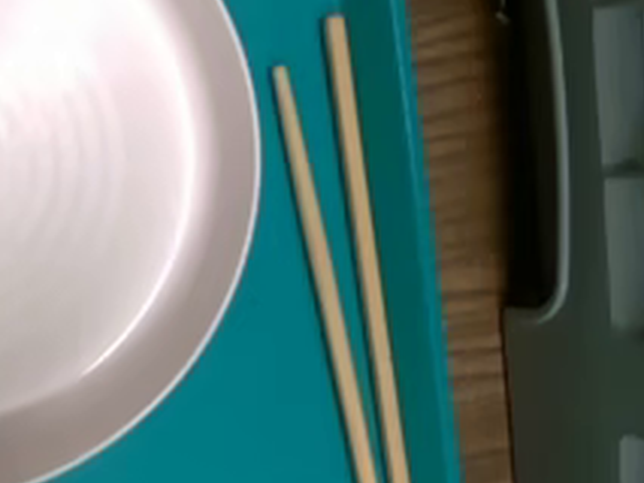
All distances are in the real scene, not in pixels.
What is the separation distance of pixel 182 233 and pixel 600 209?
0.430ft

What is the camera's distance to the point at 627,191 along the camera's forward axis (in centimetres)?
30.8

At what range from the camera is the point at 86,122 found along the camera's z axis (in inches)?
11.08

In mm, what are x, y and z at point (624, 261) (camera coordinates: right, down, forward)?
(94, 6, 312)

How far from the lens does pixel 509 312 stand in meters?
0.360

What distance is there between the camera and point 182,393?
12.09 inches

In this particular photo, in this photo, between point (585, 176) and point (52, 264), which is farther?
point (585, 176)

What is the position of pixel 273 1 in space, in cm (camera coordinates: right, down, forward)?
(-1.6, -7.6, 30.8)

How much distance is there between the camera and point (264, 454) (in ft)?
1.056

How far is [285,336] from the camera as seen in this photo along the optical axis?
321 mm

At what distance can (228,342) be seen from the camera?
312 millimetres

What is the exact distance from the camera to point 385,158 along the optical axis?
0.323 meters

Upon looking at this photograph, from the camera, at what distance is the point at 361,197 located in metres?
0.323

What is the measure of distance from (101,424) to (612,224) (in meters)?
0.167

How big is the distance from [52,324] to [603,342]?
0.570 ft

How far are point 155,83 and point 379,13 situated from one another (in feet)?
0.251

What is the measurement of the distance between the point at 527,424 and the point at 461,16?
0.148m

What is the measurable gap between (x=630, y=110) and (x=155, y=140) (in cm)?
14.4

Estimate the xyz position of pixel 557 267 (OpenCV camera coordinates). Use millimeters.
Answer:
(78, 8, 334)
